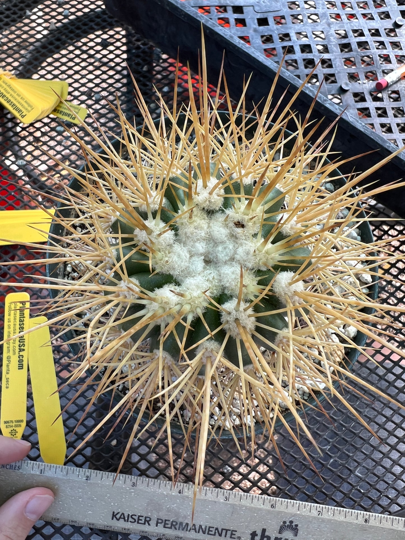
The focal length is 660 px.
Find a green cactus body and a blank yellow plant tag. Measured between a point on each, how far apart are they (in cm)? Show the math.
Green cactus body: pixel (210, 265), depth ≈ 31.8 cm
Blank yellow plant tag: pixel (45, 394), depth ≈ 42.9 cm
Gap across the image ≈ 13.4 cm
Depth gap = 42.9 − 31.8 = 11.1 cm
Straight-line distance = √(gap across the image² + depth gap²) = √(13.4² + 11.1²) = 17.4 cm
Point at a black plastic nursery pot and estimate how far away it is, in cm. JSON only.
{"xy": [160, 422], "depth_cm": 38.0}
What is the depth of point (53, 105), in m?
0.491
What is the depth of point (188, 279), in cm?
31.0
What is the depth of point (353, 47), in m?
0.463
